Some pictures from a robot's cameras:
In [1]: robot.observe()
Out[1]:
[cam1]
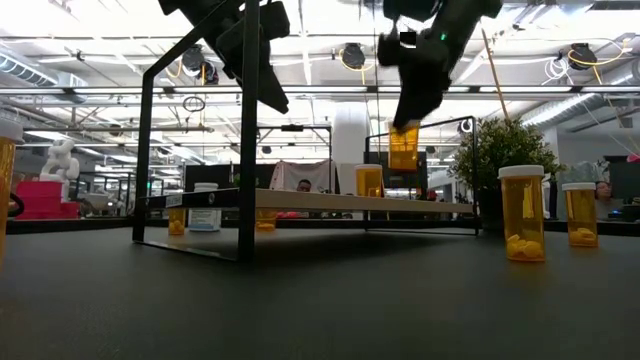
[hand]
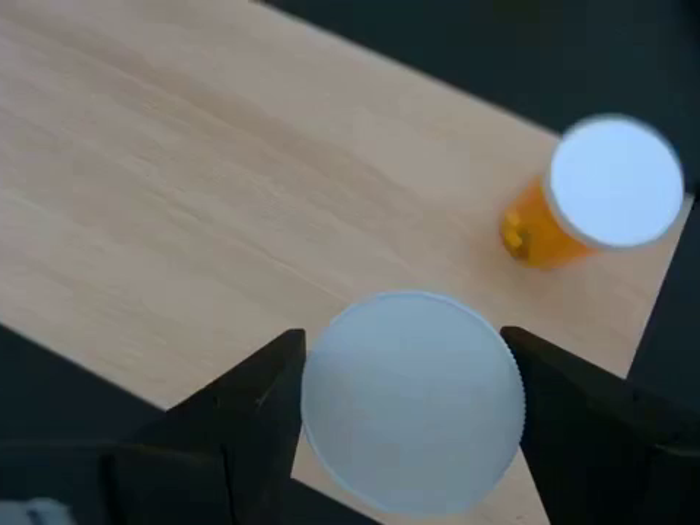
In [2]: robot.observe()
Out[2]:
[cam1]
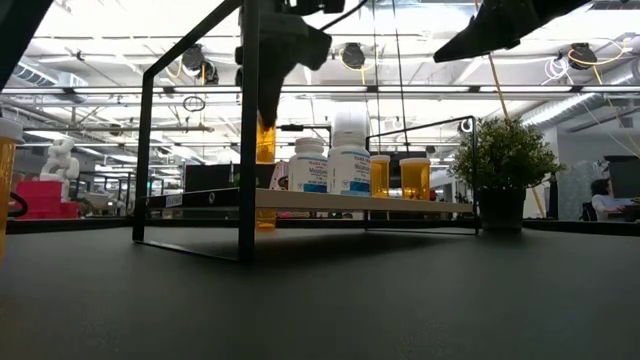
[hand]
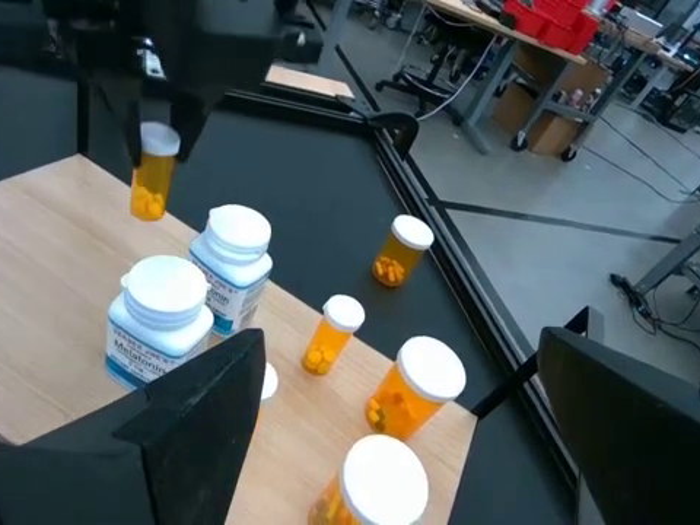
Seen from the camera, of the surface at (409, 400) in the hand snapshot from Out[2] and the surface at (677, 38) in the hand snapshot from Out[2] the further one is the surface at (677, 38) in the hand snapshot from Out[2].
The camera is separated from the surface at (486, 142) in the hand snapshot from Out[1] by 22.7 centimeters.
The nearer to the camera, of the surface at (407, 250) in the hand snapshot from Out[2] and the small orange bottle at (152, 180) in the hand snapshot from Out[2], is the small orange bottle at (152, 180) in the hand snapshot from Out[2].
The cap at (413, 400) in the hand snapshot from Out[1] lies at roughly 9.2 centimeters from the camera.
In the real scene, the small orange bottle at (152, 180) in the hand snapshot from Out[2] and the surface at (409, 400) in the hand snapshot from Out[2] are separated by 21.3 centimeters, point to point.
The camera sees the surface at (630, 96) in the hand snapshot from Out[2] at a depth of 537.8 centimeters.
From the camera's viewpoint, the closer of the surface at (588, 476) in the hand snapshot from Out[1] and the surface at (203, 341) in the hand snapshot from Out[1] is the surface at (588, 476) in the hand snapshot from Out[1].
